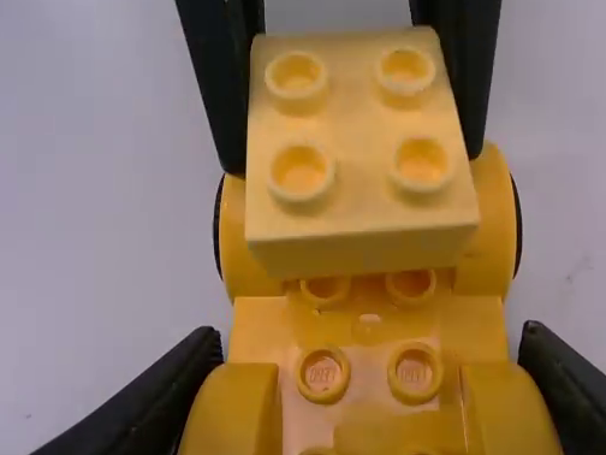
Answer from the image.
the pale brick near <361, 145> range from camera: 72 millimetres
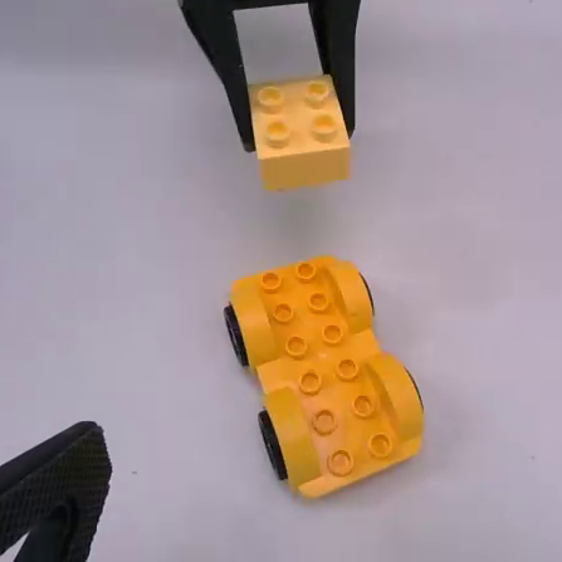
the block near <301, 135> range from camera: 173 millimetres
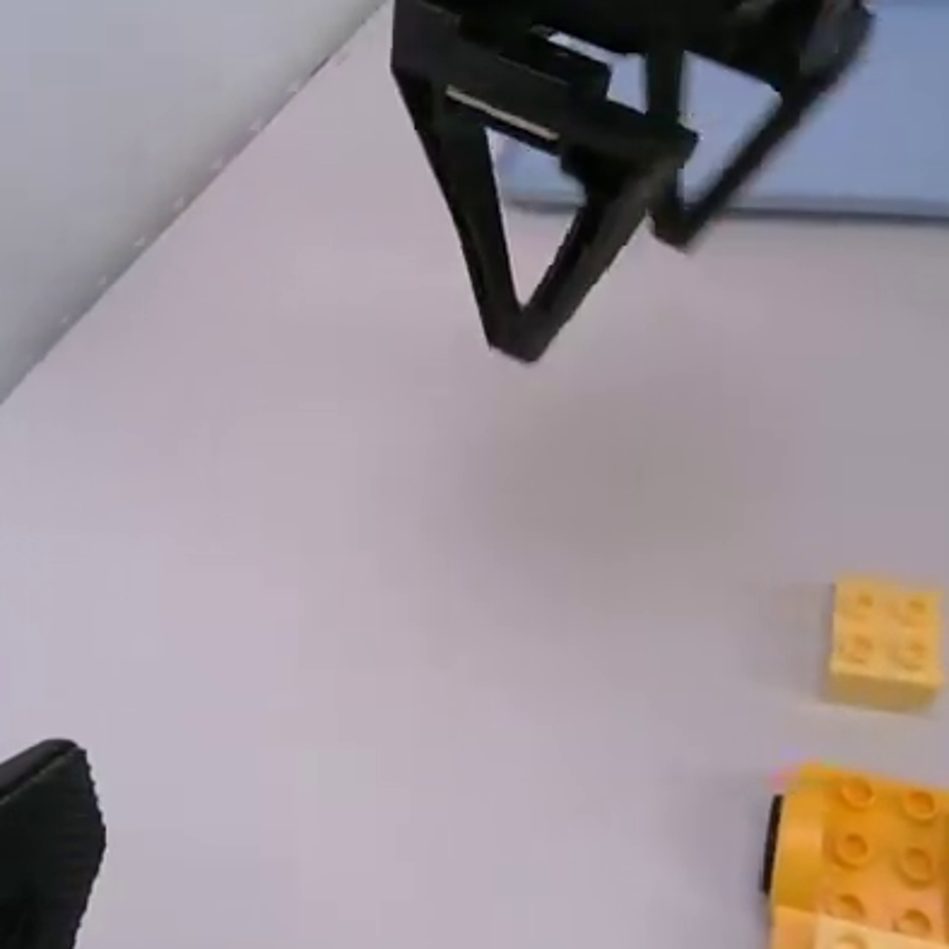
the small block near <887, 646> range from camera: 293 millimetres
